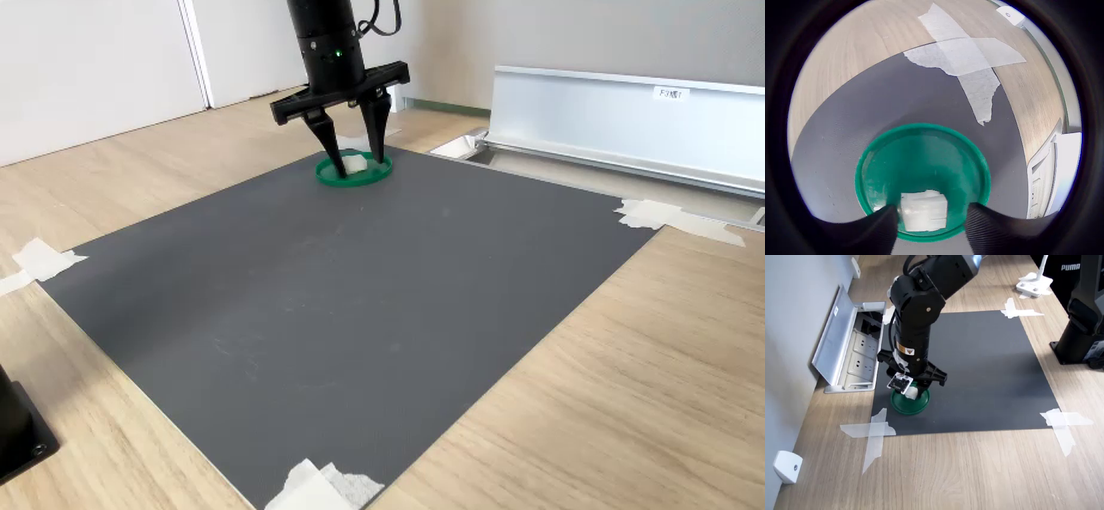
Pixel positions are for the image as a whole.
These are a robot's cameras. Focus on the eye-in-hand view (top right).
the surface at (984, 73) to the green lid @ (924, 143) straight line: 0.062 m.
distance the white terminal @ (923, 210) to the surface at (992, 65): 0.109 m.
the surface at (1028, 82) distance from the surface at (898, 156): 0.123 m.
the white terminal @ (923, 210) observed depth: 0.075 m.
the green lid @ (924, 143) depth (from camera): 0.083 m.
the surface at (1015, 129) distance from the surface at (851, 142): 0.113 m.
